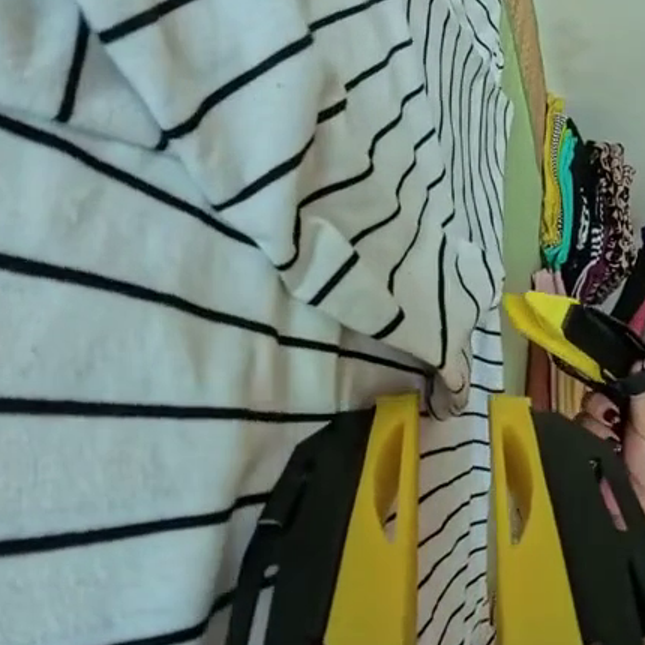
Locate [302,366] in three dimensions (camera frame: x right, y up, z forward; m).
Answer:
(-0.005, -0.011, 0.106)

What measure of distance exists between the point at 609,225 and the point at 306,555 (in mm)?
860

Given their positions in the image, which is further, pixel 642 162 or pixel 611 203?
pixel 642 162

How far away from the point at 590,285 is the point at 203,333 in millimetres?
901

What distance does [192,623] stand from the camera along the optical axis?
69 mm

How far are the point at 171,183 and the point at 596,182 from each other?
90.3 centimetres

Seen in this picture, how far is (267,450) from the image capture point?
97 millimetres

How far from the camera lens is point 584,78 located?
0.705 meters

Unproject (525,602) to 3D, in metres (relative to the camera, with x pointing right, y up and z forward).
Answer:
(0.032, -0.046, 0.053)

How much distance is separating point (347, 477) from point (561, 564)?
0.163 feet

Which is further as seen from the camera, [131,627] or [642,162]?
[642,162]

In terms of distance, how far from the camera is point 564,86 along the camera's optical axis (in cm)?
74.9

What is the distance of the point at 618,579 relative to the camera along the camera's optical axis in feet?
0.166

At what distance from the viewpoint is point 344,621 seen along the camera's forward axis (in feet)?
0.194

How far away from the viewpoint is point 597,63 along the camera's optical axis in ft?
2.142

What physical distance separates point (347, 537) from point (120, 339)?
0.181 ft

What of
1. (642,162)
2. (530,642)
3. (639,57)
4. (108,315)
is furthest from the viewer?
(642,162)

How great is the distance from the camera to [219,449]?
0.083 meters

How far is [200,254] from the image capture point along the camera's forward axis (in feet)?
0.278

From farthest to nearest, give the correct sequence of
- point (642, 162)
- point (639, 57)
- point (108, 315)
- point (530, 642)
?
1. point (642, 162)
2. point (639, 57)
3. point (108, 315)
4. point (530, 642)

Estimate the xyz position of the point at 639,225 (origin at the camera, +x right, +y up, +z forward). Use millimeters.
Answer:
(983, 369, 1093)
